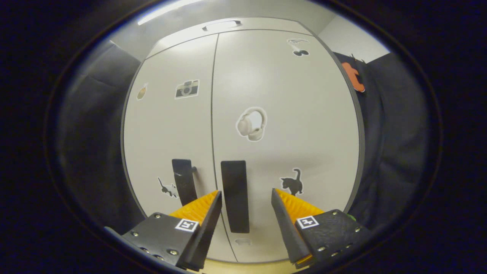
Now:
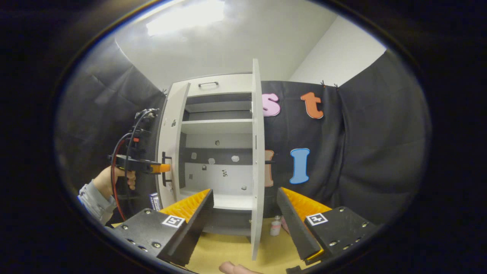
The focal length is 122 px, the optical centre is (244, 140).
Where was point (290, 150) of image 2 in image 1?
hidden
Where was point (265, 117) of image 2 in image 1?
hidden
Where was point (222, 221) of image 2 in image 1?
hidden
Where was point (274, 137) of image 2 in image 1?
hidden
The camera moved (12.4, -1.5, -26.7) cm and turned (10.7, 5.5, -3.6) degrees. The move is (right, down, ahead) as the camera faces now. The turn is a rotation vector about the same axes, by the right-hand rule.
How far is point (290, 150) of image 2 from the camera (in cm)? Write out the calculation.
Match in image 1: hidden, so can't triangulate
Depth ≈ 82.1 cm
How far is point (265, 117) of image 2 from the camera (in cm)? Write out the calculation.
Match in image 1: hidden, so can't triangulate
Depth ≈ 88.3 cm
